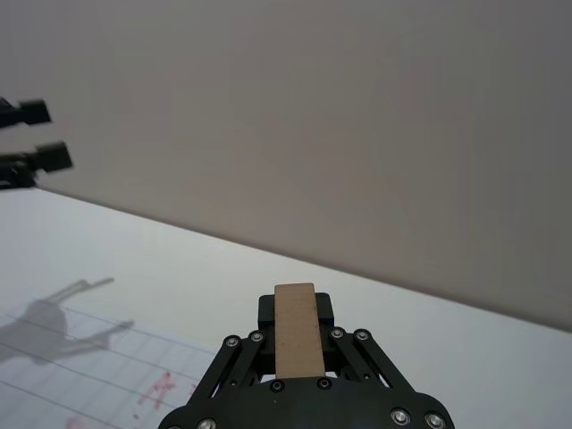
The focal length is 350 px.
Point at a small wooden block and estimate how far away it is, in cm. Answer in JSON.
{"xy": [297, 328], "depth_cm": 14.4}
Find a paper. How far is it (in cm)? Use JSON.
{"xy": [78, 370], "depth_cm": 30.0}
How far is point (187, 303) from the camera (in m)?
0.376
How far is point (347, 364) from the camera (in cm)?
12.9
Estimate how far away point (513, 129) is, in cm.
29.3
